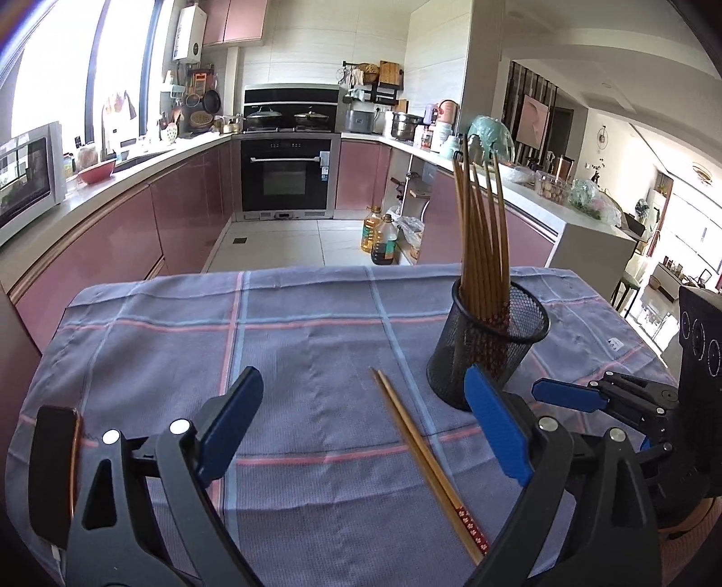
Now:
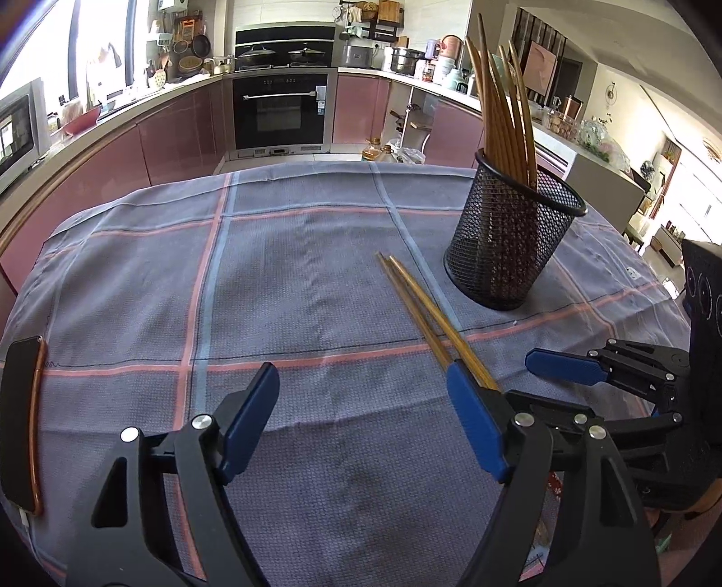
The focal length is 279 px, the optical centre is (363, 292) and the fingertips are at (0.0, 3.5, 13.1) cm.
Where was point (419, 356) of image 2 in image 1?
[400, 455]
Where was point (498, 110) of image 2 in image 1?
[476, 234]
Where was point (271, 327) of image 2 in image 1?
[285, 432]
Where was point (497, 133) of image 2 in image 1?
[474, 259]
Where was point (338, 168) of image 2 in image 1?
[337, 276]
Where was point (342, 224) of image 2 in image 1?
[340, 338]
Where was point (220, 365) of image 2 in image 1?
[246, 459]
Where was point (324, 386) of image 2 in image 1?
[326, 478]
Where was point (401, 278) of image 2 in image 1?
[387, 394]
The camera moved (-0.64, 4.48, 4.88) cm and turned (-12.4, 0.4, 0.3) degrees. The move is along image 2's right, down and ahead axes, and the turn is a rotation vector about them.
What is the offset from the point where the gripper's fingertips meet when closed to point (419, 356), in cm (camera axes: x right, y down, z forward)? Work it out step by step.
Match in image 1: (400, 455)
Lens distortion: too large to triangulate
Estimated depth ≈ 16.3 cm
Right of the camera ≈ 3.4 cm
Down from the camera ≈ 3.9 cm
Offset = (right, down, depth) - fingertips = (3.4, 3.9, 16.3) - (0.0, 3.5, 13.1) = (3.4, 0.4, 3.2) cm
Between the fingers? no
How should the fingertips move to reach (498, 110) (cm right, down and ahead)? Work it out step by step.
Match in image 1: (476, 234)
Lens distortion: too large to triangulate
Estimated depth ≈ 15.8 cm
Right of the camera ≈ 10.2 cm
Down from the camera ≈ -13.7 cm
Offset = (right, down, depth) - fingertips = (10.2, -13.7, 15.8) - (0.0, 3.5, 13.1) = (10.2, -17.2, 2.7) cm
Between the fingers? no
